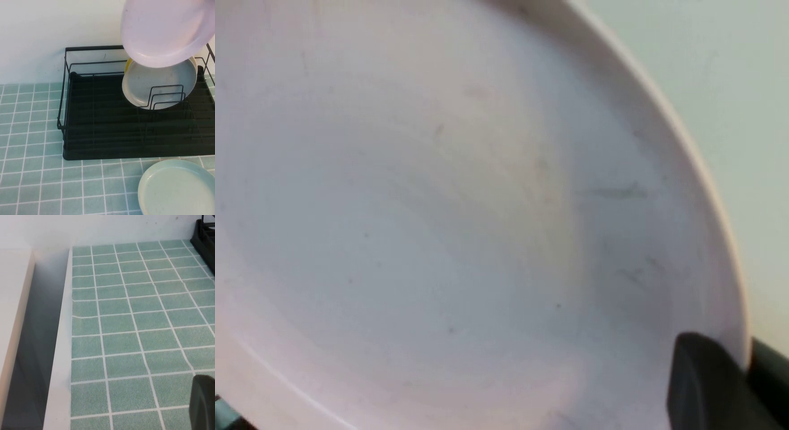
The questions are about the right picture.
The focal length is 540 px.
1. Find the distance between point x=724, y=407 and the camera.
Maybe 8.4 centimetres.
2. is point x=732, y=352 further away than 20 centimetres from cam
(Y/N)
N
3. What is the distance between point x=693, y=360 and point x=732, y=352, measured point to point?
Estimated: 0.8 centimetres.
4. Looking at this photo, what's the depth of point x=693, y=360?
It's about 10.0 centimetres away.
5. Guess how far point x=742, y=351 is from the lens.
Point x=742, y=351 sits about 10.2 centimetres away.
